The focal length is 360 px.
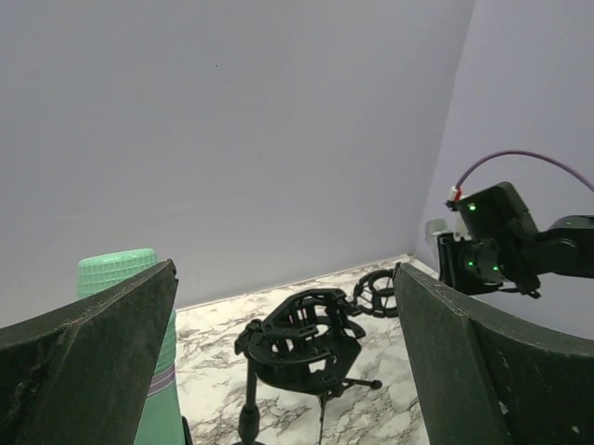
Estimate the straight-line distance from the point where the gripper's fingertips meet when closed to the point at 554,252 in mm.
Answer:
397

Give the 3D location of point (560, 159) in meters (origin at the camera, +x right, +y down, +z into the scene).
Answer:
(0.542, -0.140, 0.747)

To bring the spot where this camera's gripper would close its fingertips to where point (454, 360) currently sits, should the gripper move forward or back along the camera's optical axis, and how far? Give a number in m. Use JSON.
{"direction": "back", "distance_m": 0.056}

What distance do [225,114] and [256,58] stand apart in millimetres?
115

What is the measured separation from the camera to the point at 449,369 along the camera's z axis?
9.6cm

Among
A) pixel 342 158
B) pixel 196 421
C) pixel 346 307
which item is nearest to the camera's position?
pixel 346 307

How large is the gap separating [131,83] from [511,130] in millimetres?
795

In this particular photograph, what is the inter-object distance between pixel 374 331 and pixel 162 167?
1.777 ft

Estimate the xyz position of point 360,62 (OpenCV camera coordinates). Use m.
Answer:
(0.130, -0.350, 0.768)

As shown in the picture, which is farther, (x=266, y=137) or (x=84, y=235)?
(x=266, y=137)

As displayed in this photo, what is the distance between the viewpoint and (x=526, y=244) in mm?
444

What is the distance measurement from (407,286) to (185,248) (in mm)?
674

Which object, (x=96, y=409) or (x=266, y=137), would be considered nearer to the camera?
(x=96, y=409)

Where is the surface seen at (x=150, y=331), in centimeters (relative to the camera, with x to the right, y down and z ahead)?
(-5.2, 3.6, 12.5)

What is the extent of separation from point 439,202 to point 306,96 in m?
0.520

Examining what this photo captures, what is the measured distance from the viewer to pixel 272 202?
2.642 feet

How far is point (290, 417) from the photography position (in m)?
0.574

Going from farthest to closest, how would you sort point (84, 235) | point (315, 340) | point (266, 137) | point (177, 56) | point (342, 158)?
point (342, 158), point (266, 137), point (84, 235), point (177, 56), point (315, 340)

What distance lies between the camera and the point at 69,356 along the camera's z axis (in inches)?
3.21

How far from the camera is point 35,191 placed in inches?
22.68

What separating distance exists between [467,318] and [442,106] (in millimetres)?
974

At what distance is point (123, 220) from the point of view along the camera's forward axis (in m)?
0.662

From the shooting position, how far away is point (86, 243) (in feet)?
2.121

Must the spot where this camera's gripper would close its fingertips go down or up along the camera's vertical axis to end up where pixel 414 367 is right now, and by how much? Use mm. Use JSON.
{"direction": "down", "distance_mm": 30}

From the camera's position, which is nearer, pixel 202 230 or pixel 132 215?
pixel 132 215

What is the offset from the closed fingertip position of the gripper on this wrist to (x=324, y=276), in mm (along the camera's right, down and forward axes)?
(72, 113, 815)

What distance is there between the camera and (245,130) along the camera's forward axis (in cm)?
70.6
